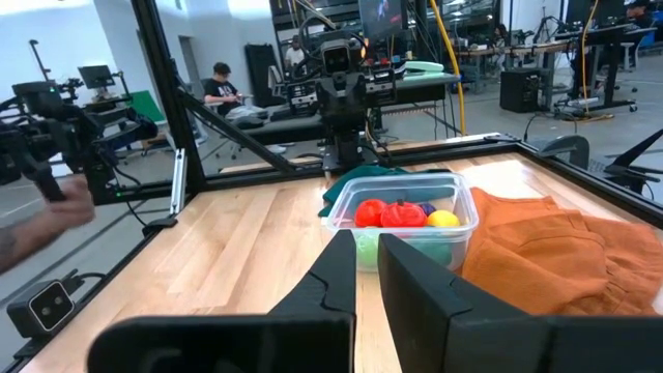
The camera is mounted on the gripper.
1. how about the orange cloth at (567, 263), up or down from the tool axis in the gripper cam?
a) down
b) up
a
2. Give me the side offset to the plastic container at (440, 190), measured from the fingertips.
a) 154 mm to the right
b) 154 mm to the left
a
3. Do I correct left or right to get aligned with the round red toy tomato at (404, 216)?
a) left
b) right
b
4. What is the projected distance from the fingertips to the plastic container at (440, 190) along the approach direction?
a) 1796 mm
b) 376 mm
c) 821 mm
b
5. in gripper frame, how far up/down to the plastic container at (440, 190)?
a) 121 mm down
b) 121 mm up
a
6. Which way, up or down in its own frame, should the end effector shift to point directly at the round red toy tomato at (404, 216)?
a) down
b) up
a
